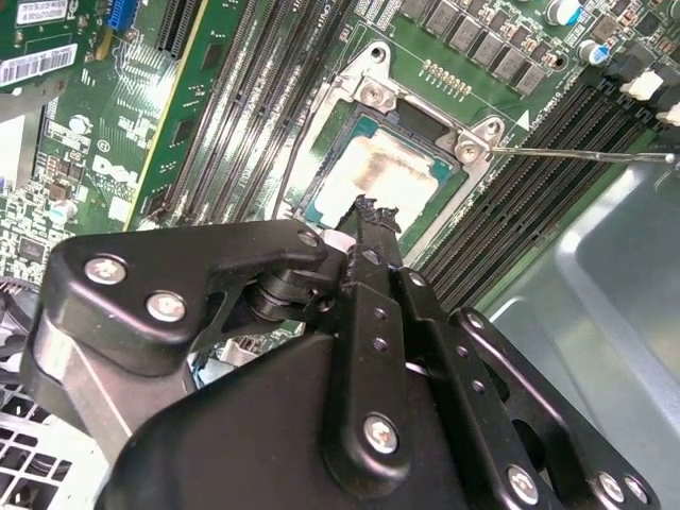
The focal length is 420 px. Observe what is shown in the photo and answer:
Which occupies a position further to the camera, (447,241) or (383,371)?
(447,241)

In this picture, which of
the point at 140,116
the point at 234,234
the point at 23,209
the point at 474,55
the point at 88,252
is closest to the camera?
the point at 88,252

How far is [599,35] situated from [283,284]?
146mm

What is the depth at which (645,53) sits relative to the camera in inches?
5.98

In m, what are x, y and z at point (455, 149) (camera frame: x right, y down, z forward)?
(0.048, -0.042, 0.172)

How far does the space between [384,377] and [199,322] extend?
33 mm

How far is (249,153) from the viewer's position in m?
0.177

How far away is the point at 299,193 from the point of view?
187 millimetres

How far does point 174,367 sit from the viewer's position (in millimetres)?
69

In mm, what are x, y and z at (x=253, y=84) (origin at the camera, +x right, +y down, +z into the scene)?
(-32, -65, 162)

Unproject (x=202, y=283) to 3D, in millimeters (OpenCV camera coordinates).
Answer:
(-25, 6, 78)

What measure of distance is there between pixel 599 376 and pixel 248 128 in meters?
0.166

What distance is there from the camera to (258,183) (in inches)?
7.29

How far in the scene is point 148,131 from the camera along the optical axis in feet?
0.572

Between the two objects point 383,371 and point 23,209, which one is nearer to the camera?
point 383,371

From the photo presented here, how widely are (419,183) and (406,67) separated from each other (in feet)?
0.150

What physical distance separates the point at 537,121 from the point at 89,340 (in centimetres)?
17.3

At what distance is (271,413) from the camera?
64mm

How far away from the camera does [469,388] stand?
0.082 metres

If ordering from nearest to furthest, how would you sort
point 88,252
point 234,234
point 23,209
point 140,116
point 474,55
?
point 88,252 < point 234,234 < point 474,55 < point 140,116 < point 23,209

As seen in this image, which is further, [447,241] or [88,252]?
[447,241]

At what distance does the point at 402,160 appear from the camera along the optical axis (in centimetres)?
17.3

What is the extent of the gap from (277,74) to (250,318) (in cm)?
10.0
